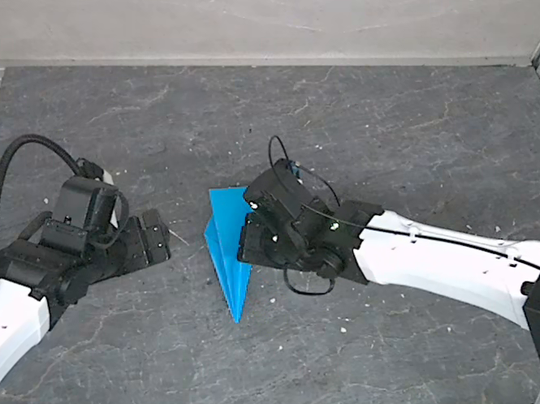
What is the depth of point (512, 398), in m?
0.82
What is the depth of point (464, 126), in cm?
113.9
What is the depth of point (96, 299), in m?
0.92
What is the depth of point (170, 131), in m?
1.12
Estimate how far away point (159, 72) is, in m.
1.23
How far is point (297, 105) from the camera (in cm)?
116.6
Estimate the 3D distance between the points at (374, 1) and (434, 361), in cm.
65.2
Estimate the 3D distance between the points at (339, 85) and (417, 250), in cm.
67.0
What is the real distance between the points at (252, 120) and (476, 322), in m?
0.51
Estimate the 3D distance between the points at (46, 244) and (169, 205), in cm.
39.7
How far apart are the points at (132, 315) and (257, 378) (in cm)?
20.7
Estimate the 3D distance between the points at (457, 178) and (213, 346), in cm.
52.2
